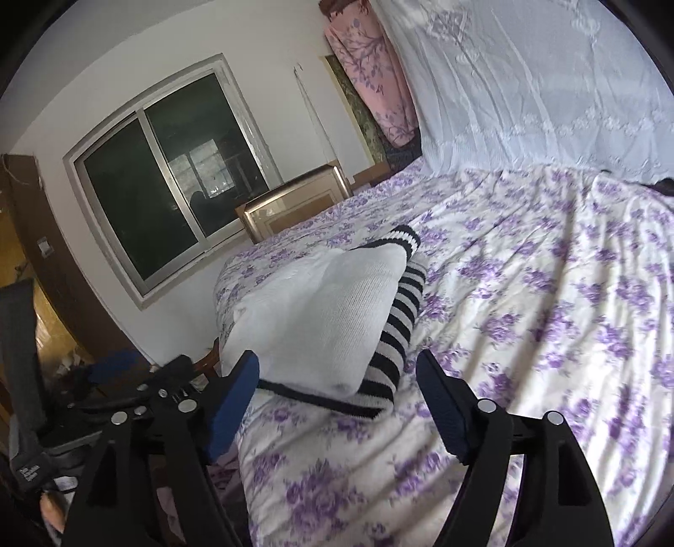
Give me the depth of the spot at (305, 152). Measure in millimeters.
1175 mm
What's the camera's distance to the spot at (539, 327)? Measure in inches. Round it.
8 in
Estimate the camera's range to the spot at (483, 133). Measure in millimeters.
609 mm
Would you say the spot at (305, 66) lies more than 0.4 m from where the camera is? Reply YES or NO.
YES
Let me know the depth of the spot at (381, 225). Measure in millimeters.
576 mm
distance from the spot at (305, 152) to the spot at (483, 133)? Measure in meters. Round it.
0.86 m
